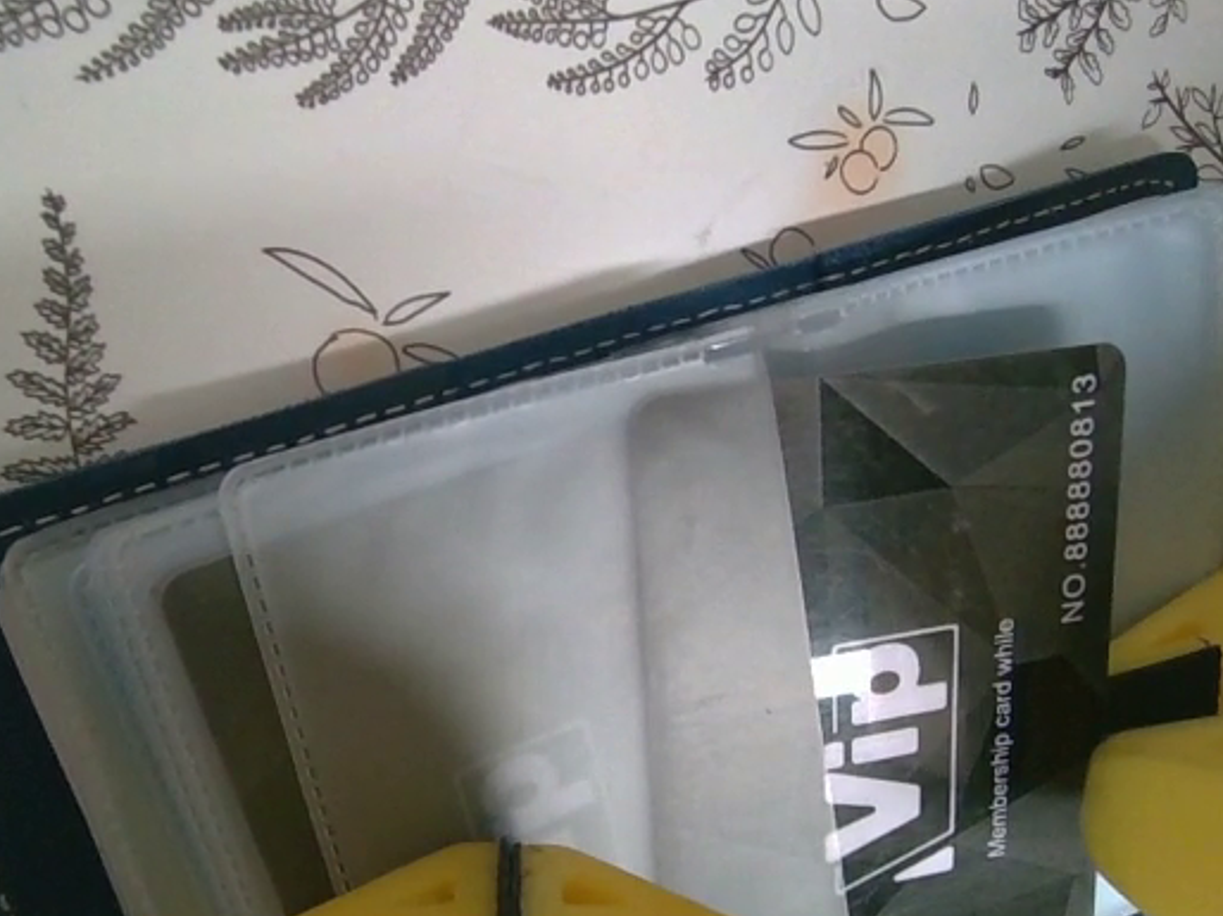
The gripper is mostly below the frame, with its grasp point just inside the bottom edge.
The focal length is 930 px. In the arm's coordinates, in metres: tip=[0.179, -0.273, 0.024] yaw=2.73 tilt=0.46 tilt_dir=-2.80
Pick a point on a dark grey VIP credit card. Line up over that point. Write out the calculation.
Dark grey VIP credit card: pixel (948, 486)
Spot straight below the gripper: (470, 844)
Offset right in the image ≈ 0.047 m
Offset up in the image ≈ 0.040 m
Image right, in the arm's axes = (cos(yaw), sin(yaw)) = (cos(2.73), sin(2.73)) = (-0.916, 0.400)
Image up, in the arm's axes = (-sin(yaw), cos(yaw)) = (-0.400, -0.916)
Move = offset right × image right + offset up × image up = 0.047 × (-0.916, 0.400) + 0.040 × (-0.400, -0.916) = (-0.059, -0.018) m
Goal = tip + move = (0.179, -0.273) + (-0.059, -0.018) = (0.120, -0.291) m
Distance to move = √((-0.059)² + (-0.018)²) = 0.062 m
Already lined up (within 0.02 m)? 0.062 ≥ 0.02, so no
